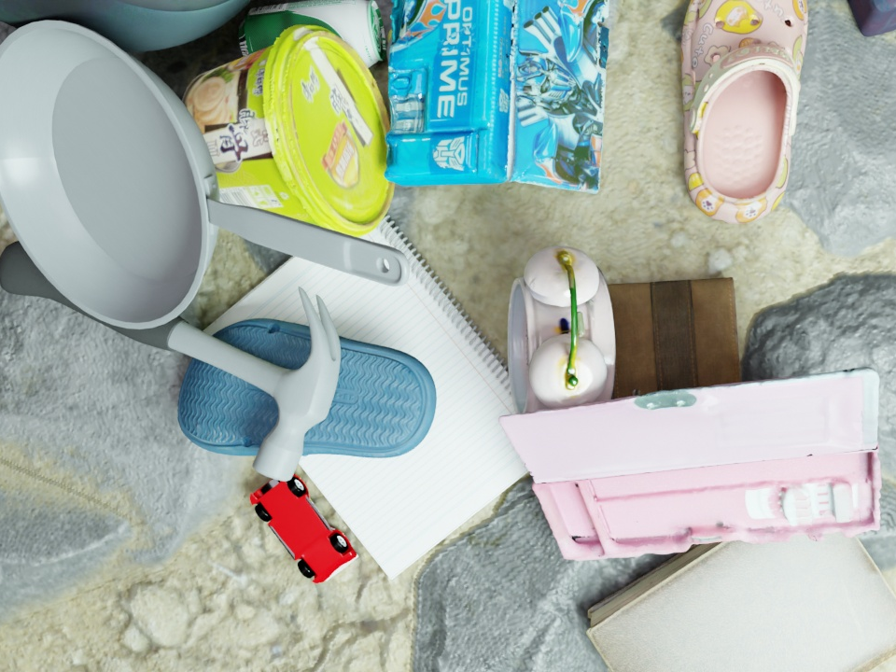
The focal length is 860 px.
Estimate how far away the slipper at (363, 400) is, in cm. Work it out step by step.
Edge pixels: (180, 388), (435, 392)
Real size across the line of sight ≈ 19.0 cm
Size in the image = √((435 - 180)² + (392 - 388)²) = 255 px
Depth = focal length × real size / size in the image = 860 × 19.0 / 255 = 64.1 cm
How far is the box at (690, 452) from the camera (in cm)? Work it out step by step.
Edge pixels: (532, 486), (878, 450)
Real size across the line of sight ≈ 23.3 cm
Size in the image = √((878 - 532)² + (486 - 450)²) = 348 px
Depth = focal length × real size / size in the image = 860 × 23.3 / 348 = 57.6 cm
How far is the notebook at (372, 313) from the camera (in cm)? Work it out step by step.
Edge pixels: (284, 262), (477, 512)
Real size across the line of sight ≈ 24.7 cm
Size in the image = √((477 - 284)² + (512 - 262)²) = 316 px
Depth = focal length × real size / size in the image = 860 × 24.7 / 316 = 67.2 cm
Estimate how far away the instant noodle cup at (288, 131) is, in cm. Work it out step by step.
Edge pixels: (315, 25), (315, 225)
Real size across the line of sight ≈ 14.2 cm
Size in the image = 225 - 25 = 200 px
Depth = focal length × real size / size in the image = 860 × 14.2 / 200 = 61.1 cm
